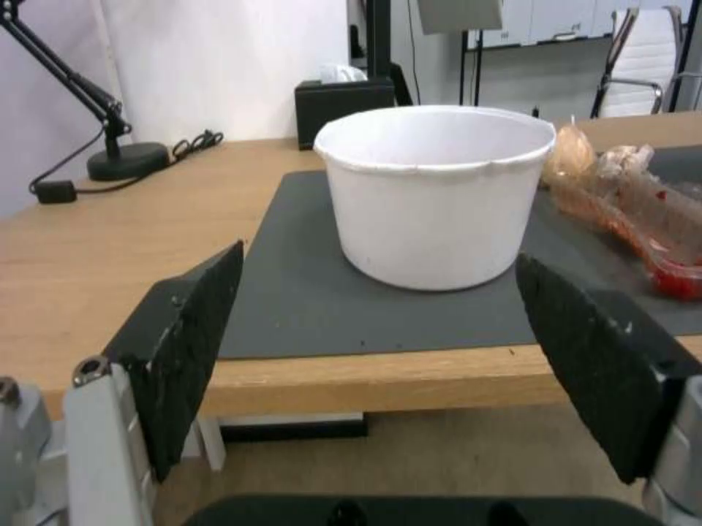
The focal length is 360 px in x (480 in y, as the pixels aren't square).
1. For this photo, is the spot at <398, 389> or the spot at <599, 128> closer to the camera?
The spot at <398, 389> sits closer.
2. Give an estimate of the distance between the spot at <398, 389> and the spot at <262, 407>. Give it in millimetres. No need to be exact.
I get 97mm.
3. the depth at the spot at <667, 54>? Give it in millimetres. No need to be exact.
2305mm, roughly.
